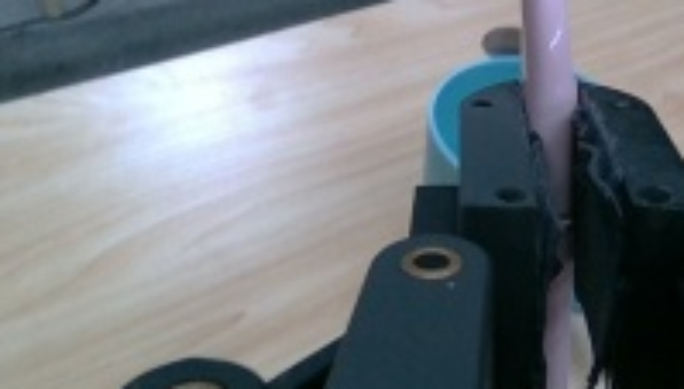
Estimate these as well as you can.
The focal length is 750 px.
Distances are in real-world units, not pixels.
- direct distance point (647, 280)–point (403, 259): 26 millimetres
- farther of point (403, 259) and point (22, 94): point (22, 94)
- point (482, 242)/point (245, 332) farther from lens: point (245, 332)
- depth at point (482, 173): 81 millimetres
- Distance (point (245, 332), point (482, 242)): 278 millimetres
